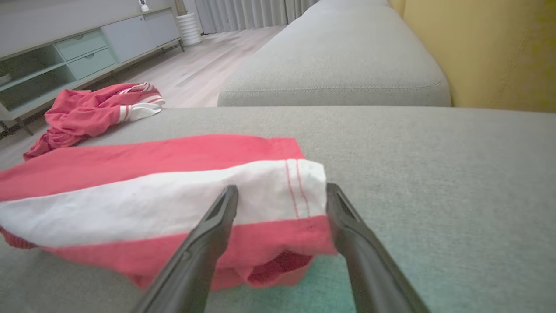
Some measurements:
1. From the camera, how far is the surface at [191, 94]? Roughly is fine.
The surface at [191, 94] lies at roughly 1.59 meters from the camera.
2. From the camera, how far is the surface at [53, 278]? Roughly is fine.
The surface at [53, 278] lies at roughly 0.16 meters from the camera.
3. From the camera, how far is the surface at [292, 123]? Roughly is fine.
The surface at [292, 123] lies at roughly 0.30 meters from the camera.
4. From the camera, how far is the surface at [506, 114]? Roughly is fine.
The surface at [506, 114] lies at roughly 0.26 meters from the camera.
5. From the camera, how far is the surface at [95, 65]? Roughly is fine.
The surface at [95, 65] lies at roughly 1.91 meters from the camera.
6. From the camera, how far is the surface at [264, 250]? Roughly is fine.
The surface at [264, 250] lies at roughly 0.11 meters from the camera.
